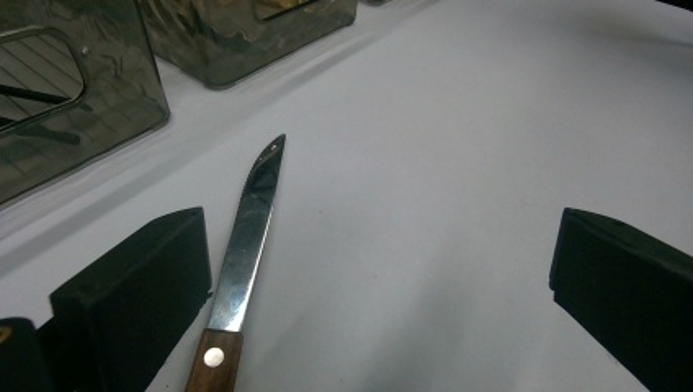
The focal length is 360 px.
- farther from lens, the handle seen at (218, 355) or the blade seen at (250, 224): The blade.
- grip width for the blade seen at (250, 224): 1.4 centimeters.
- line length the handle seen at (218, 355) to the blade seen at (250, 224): 5.4 centimeters.
